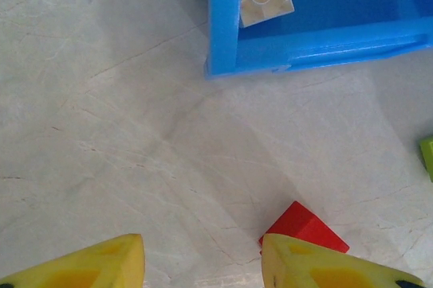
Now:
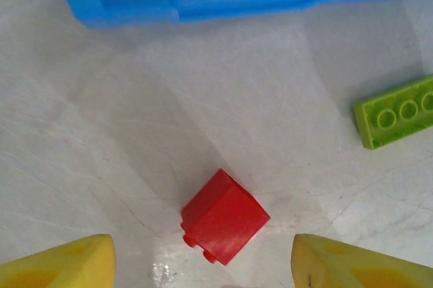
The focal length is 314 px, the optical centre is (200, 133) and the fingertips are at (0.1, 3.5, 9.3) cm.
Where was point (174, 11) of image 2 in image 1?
[287, 64]
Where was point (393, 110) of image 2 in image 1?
out of view
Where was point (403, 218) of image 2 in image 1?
out of view
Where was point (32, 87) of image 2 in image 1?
[134, 127]
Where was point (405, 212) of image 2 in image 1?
out of view
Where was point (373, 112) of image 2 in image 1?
out of view
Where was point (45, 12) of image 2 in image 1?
[148, 64]
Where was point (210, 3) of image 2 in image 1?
[315, 56]
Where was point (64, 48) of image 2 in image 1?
[162, 94]
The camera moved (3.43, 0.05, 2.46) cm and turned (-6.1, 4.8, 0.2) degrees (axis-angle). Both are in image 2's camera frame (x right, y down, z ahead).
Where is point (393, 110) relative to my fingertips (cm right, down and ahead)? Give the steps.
Match in image 1: out of view, so can't triangulate
Estimated depth: about 20.1 cm
Right of the camera = (x - centre x) * depth / focal length = (393 - 200) * 20.1 / 314 = 12.4 cm
Down from the camera = (y - centre y) * depth / focal length = (110 - 133) * 20.1 / 314 = -1.5 cm
Offset = (right, down, depth) - fingertips = (12.4, -1.5, 20.1) - (0.1, 3.5, 9.3) = (12.3, -5.0, 10.8) cm
Between the fingers? no
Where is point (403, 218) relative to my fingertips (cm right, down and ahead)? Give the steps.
Match in image 1: out of view, so can't triangulate
Estimated depth: about 22.7 cm
Right of the camera: about 14.9 cm
Down from the camera: about 6.3 cm
Offset = (right, down, depth) - fingertips = (14.9, 6.3, 22.7) - (0.1, 3.5, 9.3) = (14.8, 2.8, 13.4) cm
Between the fingers? no
